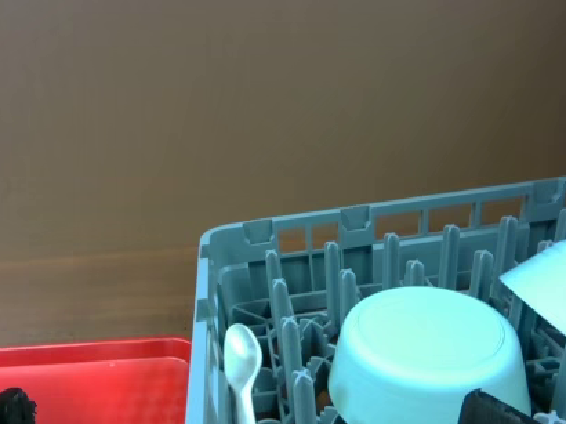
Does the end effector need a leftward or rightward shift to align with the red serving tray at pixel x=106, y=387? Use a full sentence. Horizontally, the red serving tray at pixel x=106, y=387 is offset from the gripper to the left.
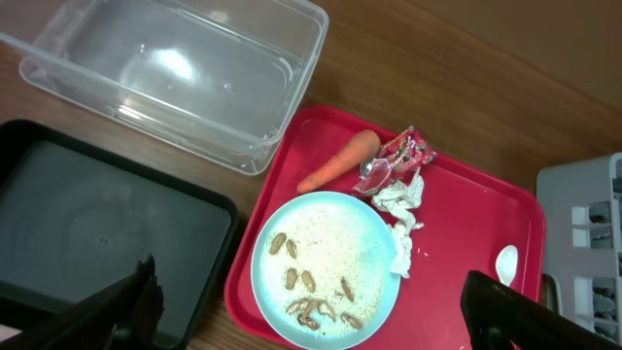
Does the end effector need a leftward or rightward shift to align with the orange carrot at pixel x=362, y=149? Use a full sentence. Horizontally, the orange carrot at pixel x=362, y=149 is offset from the gripper to the right.
